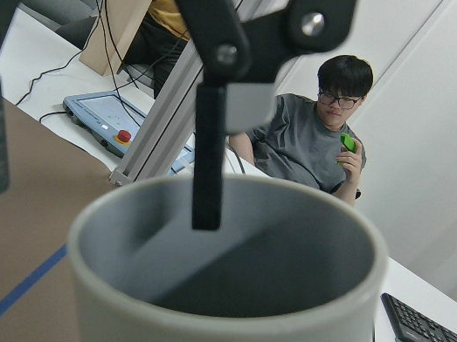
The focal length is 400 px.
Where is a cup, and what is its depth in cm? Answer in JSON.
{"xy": [273, 289], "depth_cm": 14.3}
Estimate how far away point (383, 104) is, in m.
2.22
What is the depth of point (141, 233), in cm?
13.7
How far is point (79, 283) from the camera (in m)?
0.10
